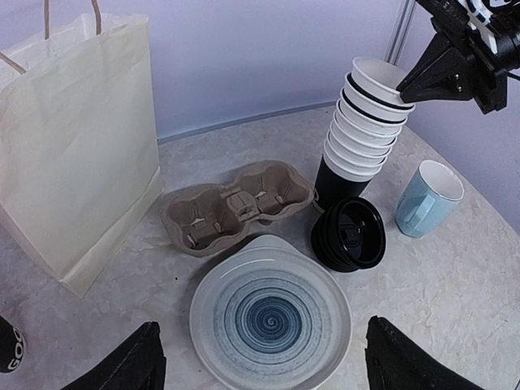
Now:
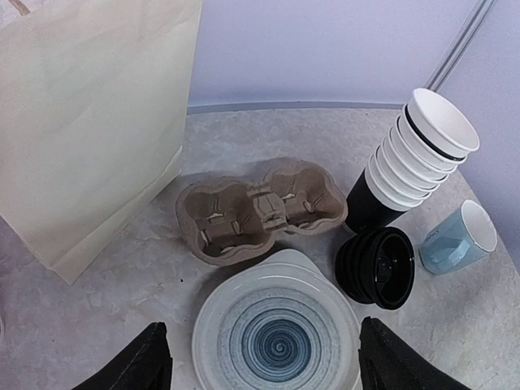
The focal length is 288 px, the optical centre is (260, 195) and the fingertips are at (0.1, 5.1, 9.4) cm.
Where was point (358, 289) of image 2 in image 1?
[333, 257]
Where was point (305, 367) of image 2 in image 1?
[299, 336]
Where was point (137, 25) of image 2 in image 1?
[102, 70]
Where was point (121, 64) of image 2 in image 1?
[96, 102]
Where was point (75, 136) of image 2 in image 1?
[69, 161]
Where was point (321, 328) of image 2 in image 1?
[307, 300]
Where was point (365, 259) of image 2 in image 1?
[330, 227]
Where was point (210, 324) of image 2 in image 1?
[205, 310]
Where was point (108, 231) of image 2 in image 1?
[108, 246]
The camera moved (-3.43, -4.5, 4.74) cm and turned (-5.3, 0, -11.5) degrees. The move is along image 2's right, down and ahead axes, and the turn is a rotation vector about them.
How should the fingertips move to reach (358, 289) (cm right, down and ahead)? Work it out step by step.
Match in image 1: (333, 257)
Lens distortion: too large to triangulate
Estimated depth: about 29.4 cm
Right of the camera: about 10.8 cm
Down from the camera: about 10.4 cm
From the fingertips = (right, down, depth) - fingertips = (10.8, 10.4, 29.4) - (0.1, 5.1, 9.4) = (10.7, 5.3, 20.0) cm
Is that point where the fingertips would close? no
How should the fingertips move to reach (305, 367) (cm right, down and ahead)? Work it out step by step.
Match in image 1: (299, 336)
Lens distortion: too large to triangulate
Estimated depth: about 26.7 cm
Right of the camera: about 4.8 cm
Down from the camera: about 18.4 cm
From the fingertips = (right, down, depth) - fingertips = (4.8, 18.4, 26.7) - (0.1, 5.1, 9.4) = (4.7, 13.3, 17.3) cm
Is that point where the fingertips would close? no
